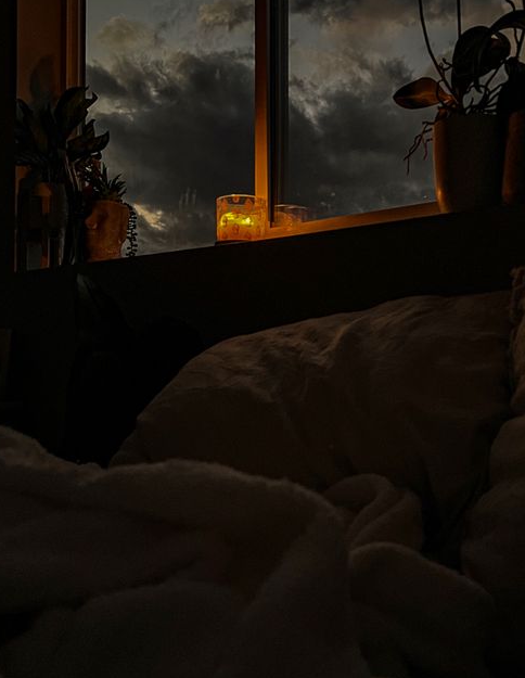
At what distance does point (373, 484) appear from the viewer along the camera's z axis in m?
0.74

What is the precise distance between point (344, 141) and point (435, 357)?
1.24 metres

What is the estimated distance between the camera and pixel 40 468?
54 centimetres

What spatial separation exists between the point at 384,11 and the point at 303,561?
1.76m

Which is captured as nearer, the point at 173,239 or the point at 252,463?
the point at 252,463

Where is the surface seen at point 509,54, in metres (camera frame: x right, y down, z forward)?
(0.48, -0.55, 1.48)

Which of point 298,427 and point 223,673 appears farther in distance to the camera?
point 298,427

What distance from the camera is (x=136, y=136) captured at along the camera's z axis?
2.48 meters

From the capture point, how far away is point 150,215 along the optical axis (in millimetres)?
2425

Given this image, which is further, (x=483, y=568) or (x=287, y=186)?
(x=287, y=186)

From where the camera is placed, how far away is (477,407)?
30.8 inches

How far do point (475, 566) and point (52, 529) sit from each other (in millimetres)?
321

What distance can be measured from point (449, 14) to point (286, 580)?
64.7 inches

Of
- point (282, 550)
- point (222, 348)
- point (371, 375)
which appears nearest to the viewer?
point (282, 550)

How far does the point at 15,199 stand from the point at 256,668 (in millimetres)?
2239

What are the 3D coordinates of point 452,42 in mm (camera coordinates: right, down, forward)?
(434, -676, 1741)

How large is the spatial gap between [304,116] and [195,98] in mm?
443

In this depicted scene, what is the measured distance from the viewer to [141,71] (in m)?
2.46

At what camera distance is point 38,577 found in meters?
0.47

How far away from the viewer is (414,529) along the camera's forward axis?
66 cm

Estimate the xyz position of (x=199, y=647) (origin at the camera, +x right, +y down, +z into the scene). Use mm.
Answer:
(-33, 163, 414)

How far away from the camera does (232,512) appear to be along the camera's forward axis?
470mm

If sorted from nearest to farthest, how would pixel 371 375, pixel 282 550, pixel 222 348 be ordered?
pixel 282 550 < pixel 371 375 < pixel 222 348
